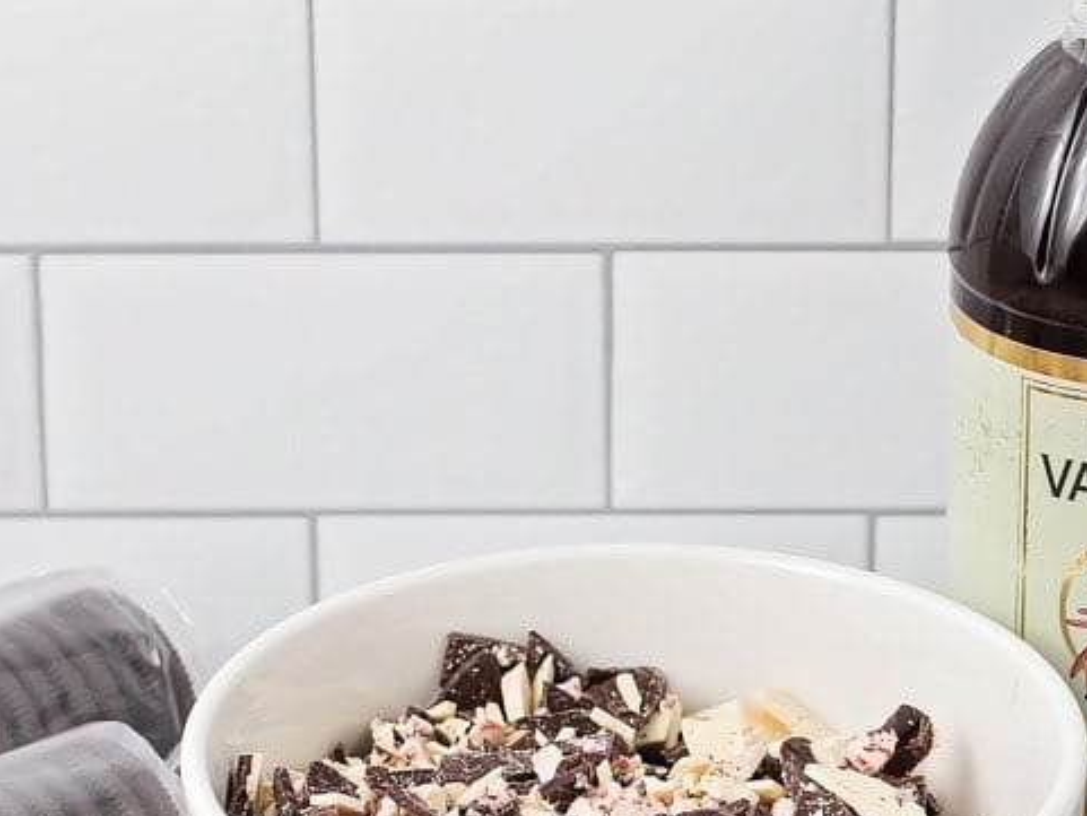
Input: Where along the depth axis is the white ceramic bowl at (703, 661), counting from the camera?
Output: 0.916m
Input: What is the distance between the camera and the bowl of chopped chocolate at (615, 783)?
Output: 0.870m
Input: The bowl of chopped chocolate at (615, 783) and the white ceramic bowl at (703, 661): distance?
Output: 0.053m
